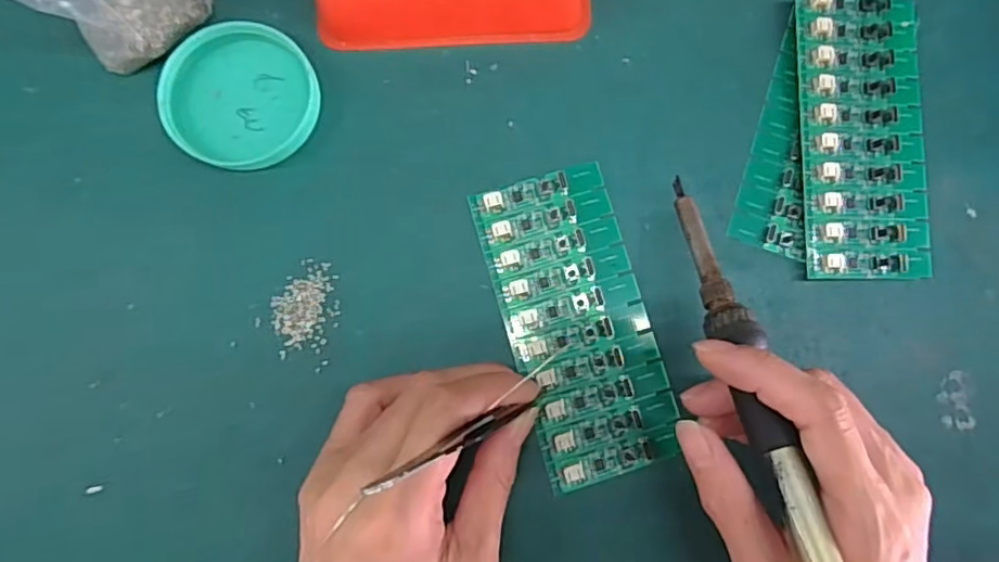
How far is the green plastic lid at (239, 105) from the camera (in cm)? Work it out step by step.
Opposite edges: (156, 96), (321, 96)
Real size ≈ 7.7 cm
Apparent size = 321 - 156 = 165 px
Focal length ≈ 650 px
Depth = focal length × real size / apparent size = 650 × 7.7 / 165 = 30.3 cm
